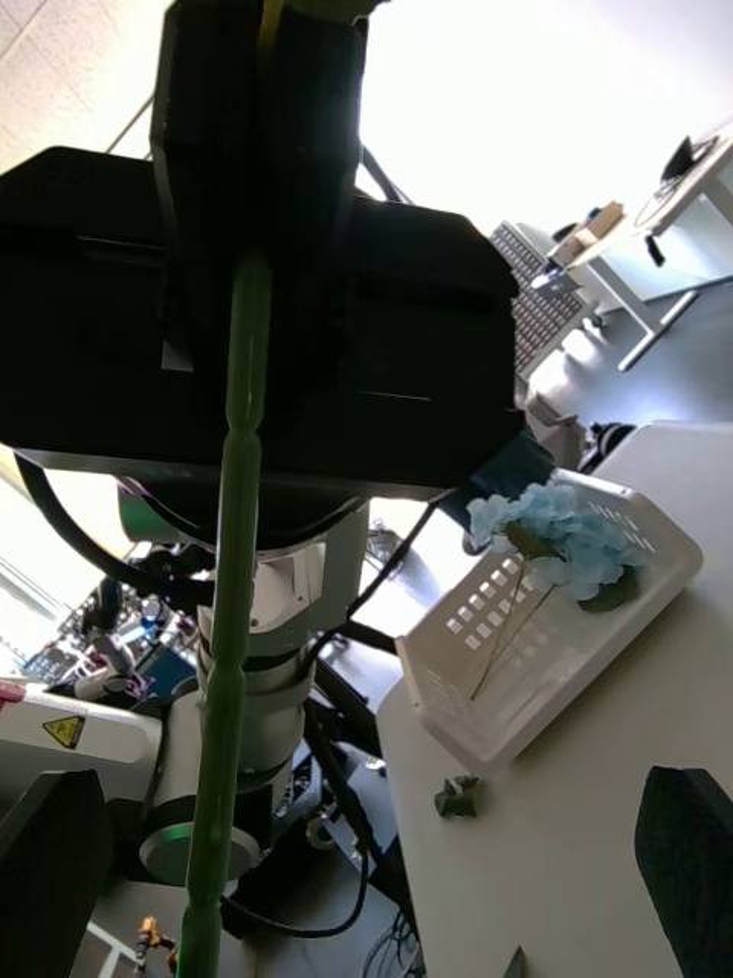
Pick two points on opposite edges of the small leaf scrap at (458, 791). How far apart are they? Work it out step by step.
True size ~ 4.4 cm
Edges: (458, 777), (458, 816)
Apparent size = 816 - 777 = 39 px
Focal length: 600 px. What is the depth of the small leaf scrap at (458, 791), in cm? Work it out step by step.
Depth = focal length * true size / apparent size = 600 * 4.4 / 39 = 67.7 cm
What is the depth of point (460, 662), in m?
0.898
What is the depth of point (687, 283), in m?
3.330
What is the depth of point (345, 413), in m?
0.126
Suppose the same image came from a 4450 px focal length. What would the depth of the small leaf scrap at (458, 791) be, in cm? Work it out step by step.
Depth = focal length * true size / apparent size = 4450 * 4.4 / 39 = 502.1 cm
